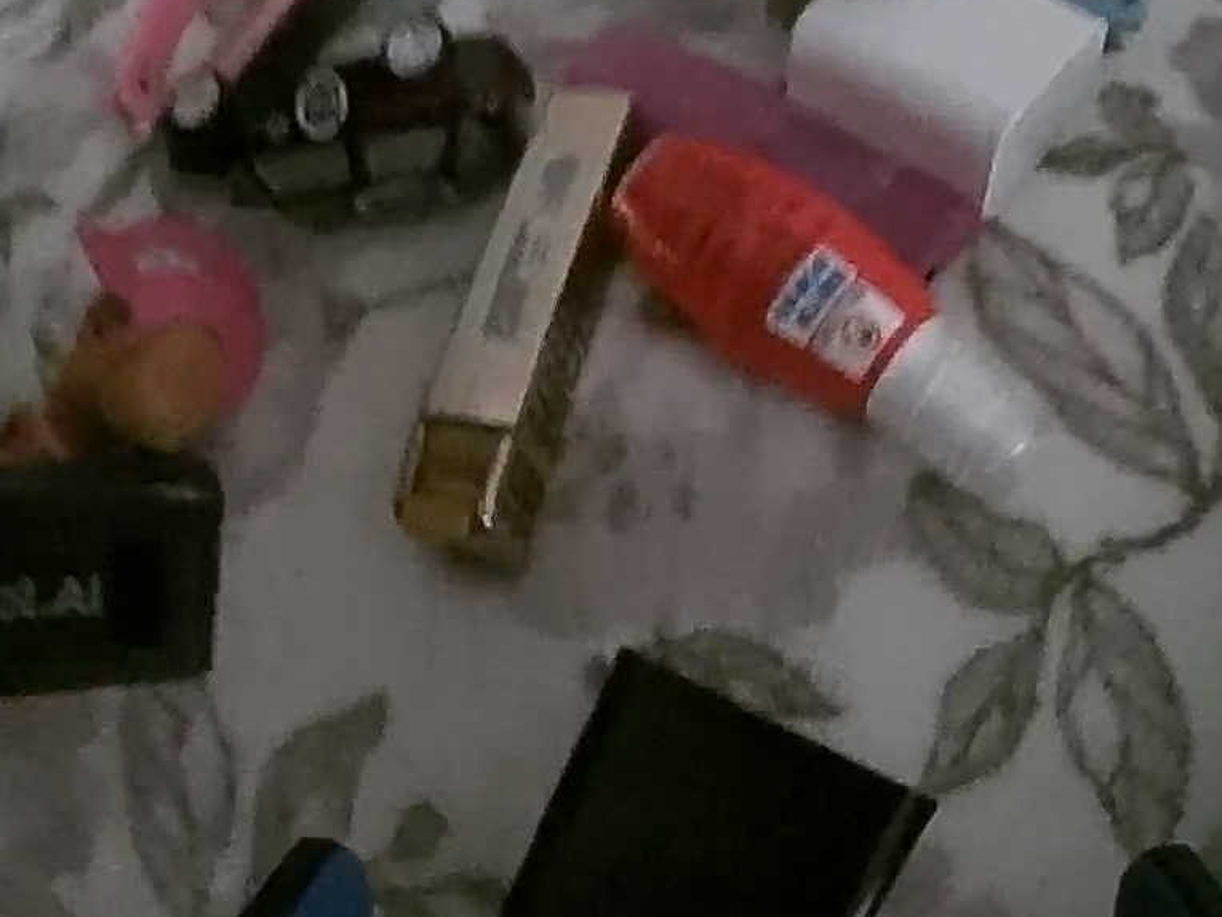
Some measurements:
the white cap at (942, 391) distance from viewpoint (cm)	13.7
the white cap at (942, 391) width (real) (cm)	2.3
